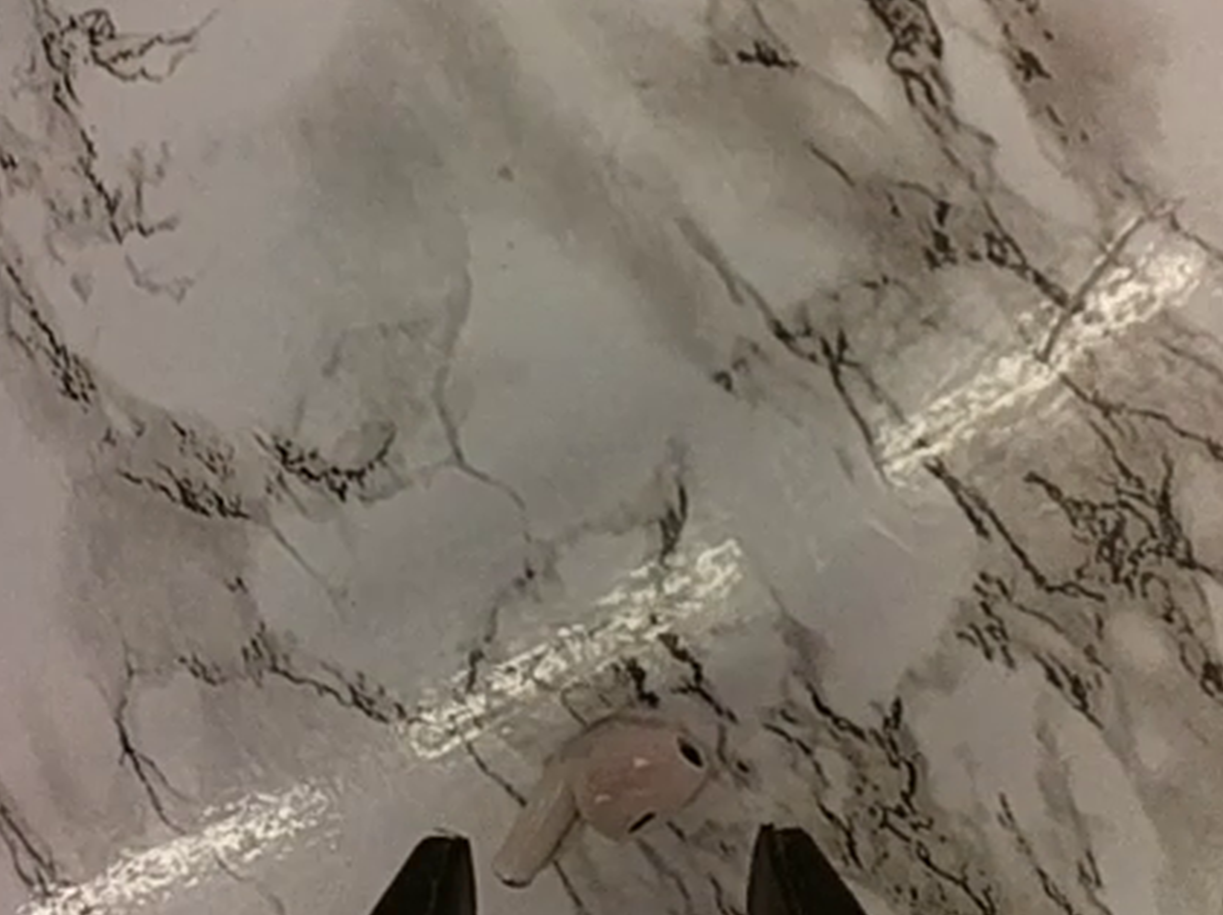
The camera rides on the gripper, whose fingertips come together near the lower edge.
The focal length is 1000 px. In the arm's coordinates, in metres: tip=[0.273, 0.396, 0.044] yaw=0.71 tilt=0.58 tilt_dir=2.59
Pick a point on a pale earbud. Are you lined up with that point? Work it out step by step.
Pale earbud: pixel (634, 771)
Going straight down, the gripper lands at: (664, 787)
Offset right in the image: about -0.004 m
Offset up in the image: about 0.002 m
Image right, in the arm's axes = (cos(yaw), sin(yaw)) = (cos(0.71), sin(0.71)) = (0.758, 0.652)
Image up, in the arm's axes = (-sin(yaw), cos(yaw)) = (-0.652, 0.758)
Move = offset right * image right + offset up * image up = -0.004 * (0.758, 0.652) + 0.002 * (-0.652, 0.758) = (-0.004, -0.001) m
New position = tip + move = (0.273, 0.396) + (-0.004, -0.001) = (0.269, 0.395) m
Length of the move = sqrt((-0.004)^2 + (-0.001)^2) = 0.004 m
Lined up (within 0.02 m)? 0.004 < 0.02, so yes
